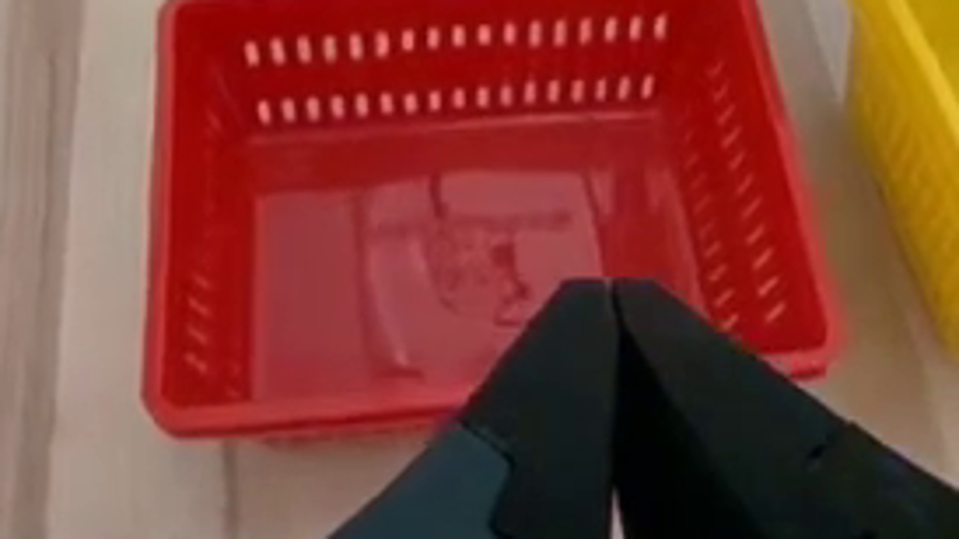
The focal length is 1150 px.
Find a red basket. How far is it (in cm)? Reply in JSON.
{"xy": [456, 138], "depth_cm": 33.3}
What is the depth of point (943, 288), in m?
0.295
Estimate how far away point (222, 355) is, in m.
0.280
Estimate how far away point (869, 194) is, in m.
0.336
